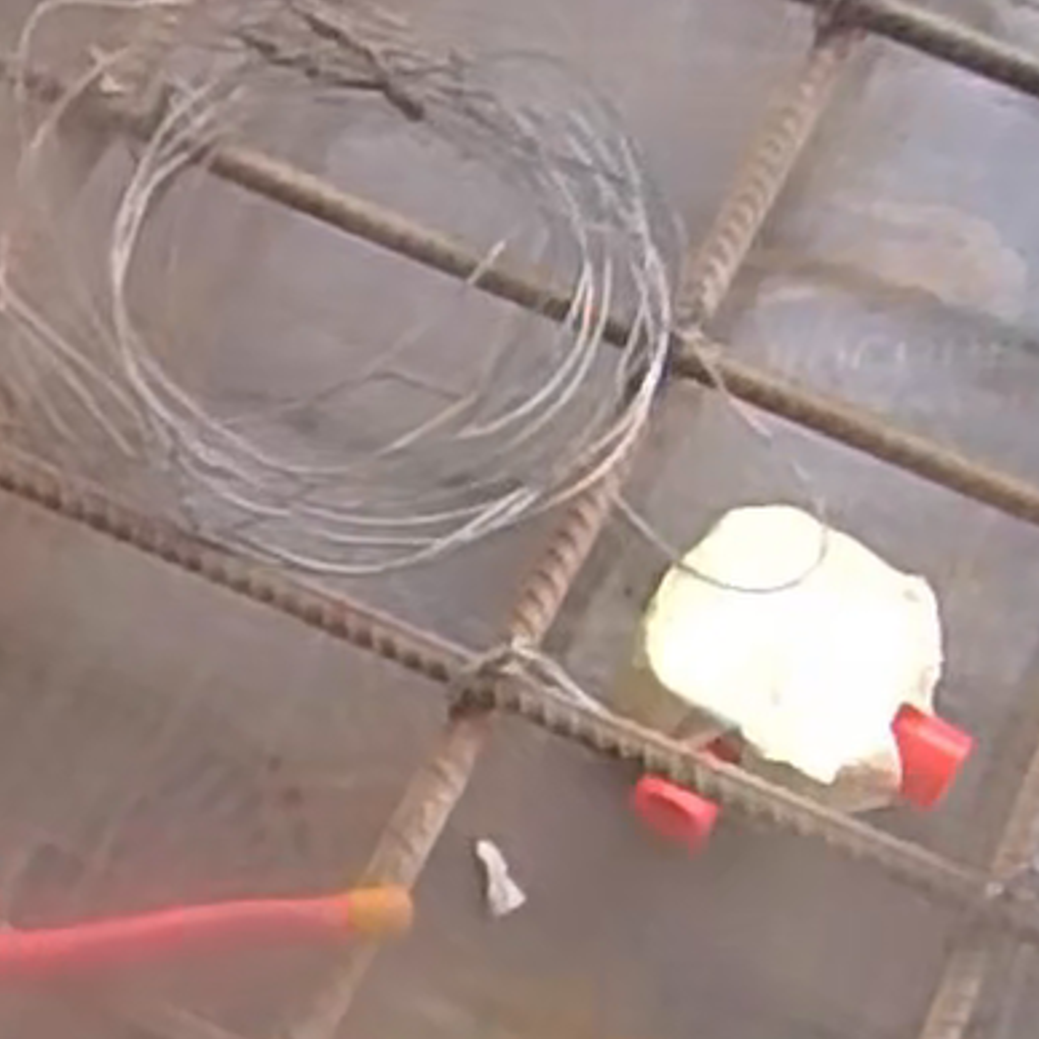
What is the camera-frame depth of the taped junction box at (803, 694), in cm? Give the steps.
Edge pixels: (640, 805), (928, 583)
Actual size across the view ≈ 11.2 cm
Size in pixels = sqrt((928 - 640)^2 + (805 - 583)^2) = 364 px
Focal length ≈ 2000 px
Distance = focal length * actual size / size in pixels = 2000 * 11.2 / 364 = 61.5 cm
